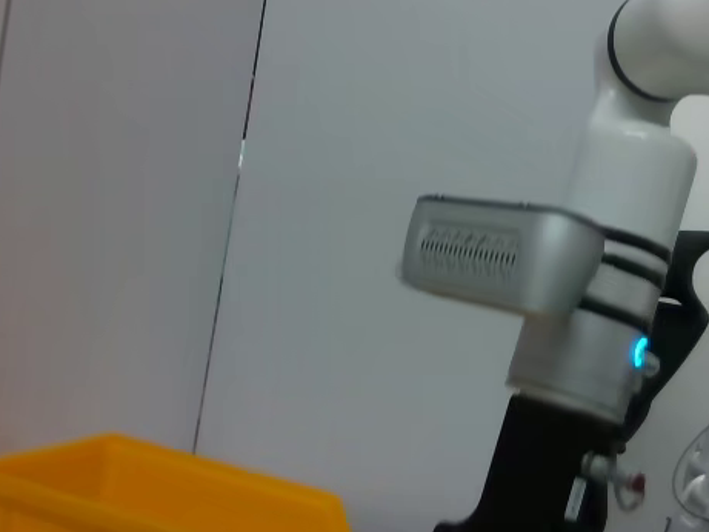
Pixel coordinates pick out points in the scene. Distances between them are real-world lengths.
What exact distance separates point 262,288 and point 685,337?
155.2 centimetres

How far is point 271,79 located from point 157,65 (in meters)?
0.223

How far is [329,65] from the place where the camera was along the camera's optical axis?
0.989 meters

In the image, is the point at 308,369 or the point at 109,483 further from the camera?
the point at 308,369

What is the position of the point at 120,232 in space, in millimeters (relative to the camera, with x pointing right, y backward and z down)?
(-195, -779, -28)

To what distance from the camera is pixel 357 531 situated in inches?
38.20

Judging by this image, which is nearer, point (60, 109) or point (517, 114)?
point (60, 109)

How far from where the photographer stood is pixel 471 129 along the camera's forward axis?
37.74 inches

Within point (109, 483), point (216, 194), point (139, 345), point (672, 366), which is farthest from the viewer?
point (672, 366)

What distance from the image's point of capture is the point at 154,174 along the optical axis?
2.686ft

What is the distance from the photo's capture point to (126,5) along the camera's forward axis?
73.1 cm

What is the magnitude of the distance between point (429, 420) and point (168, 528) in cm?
49.5

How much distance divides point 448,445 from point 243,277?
0.909 ft

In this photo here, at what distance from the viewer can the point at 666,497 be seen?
8.453ft

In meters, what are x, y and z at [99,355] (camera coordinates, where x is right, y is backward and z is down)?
(-0.213, -0.780, 0.075)

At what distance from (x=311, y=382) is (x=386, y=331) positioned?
0.318ft

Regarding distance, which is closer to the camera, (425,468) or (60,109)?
(60,109)

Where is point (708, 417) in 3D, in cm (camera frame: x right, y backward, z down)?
(94.7, -255.8, 40.7)

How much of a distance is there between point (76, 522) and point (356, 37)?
622 millimetres

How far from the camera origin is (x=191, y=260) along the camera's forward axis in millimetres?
924

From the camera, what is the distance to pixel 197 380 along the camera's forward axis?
38.93 inches

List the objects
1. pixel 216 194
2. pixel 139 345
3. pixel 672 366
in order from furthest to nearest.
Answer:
pixel 672 366
pixel 216 194
pixel 139 345

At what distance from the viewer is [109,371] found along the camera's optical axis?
0.802m
